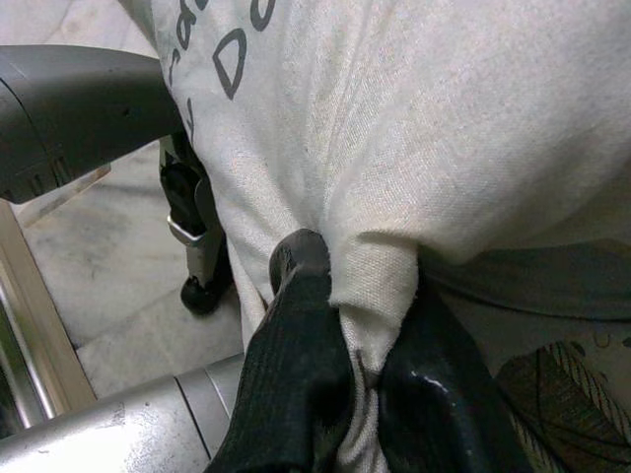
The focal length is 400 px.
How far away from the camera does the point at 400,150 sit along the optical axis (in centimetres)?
6.0

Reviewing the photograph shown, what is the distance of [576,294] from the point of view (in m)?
0.096

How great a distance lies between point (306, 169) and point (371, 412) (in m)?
0.053

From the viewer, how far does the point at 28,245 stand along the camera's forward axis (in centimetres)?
80.7

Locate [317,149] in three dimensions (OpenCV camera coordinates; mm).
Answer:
(1, -18, 85)

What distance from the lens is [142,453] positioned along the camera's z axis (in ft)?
0.553

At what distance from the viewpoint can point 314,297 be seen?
65mm

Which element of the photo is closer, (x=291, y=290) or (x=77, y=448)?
(x=291, y=290)

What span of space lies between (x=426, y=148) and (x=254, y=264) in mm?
81

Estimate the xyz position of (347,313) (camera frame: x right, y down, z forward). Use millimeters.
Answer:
(5, 13, 62)

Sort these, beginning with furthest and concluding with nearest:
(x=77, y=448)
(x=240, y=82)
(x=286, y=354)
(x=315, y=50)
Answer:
(x=77, y=448), (x=240, y=82), (x=315, y=50), (x=286, y=354)

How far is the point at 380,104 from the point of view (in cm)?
6.6

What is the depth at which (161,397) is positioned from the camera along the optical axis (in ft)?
0.604

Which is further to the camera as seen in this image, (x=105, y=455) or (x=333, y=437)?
(x=105, y=455)

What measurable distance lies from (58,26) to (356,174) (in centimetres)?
120.2

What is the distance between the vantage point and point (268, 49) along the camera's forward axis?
0.110 m

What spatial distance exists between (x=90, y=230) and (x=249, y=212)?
0.784m

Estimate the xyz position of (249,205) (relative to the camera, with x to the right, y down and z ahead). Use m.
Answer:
(-0.020, -0.008, 0.127)

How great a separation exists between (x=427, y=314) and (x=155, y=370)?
72.6cm

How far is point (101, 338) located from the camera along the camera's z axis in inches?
28.31

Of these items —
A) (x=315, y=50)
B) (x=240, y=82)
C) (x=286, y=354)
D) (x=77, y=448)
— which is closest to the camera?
(x=286, y=354)

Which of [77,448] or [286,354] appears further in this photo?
[77,448]

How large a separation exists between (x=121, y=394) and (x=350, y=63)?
0.598ft
